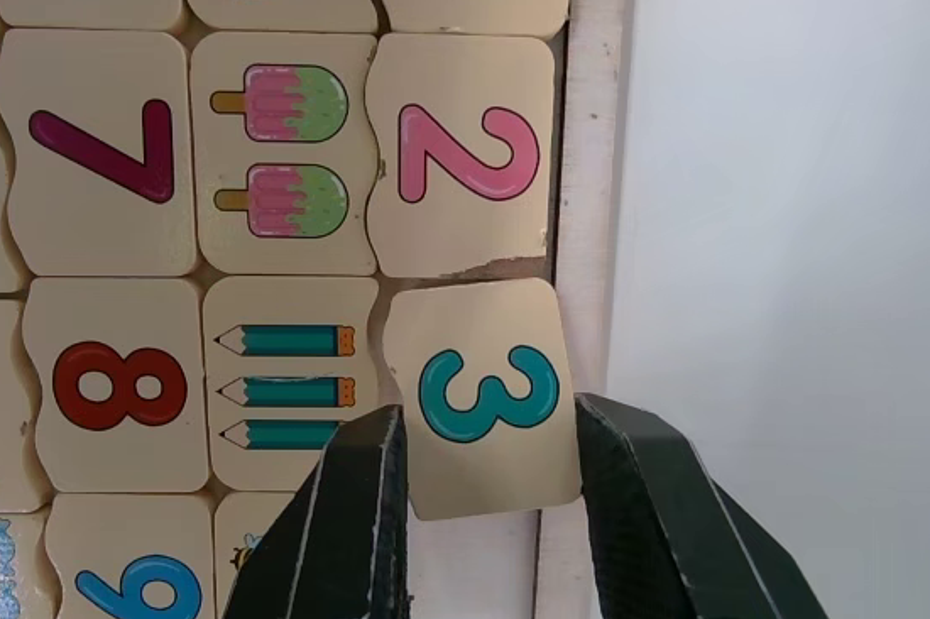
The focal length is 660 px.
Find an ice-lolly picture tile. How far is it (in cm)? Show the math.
Position in the image: (92, 100)
Endpoints: (88, 32), (102, 275)
Size in the image = √((102 − 88)² + (275 − 32)²) = 243 px
Actual size ≈ 3.5 cm
Depth = focal length × actual size ÷ size in the image = 660 × 3.5 ÷ 243 = 9.5 cm
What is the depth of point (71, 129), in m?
0.10
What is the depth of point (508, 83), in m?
0.10
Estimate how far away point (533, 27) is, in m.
0.10
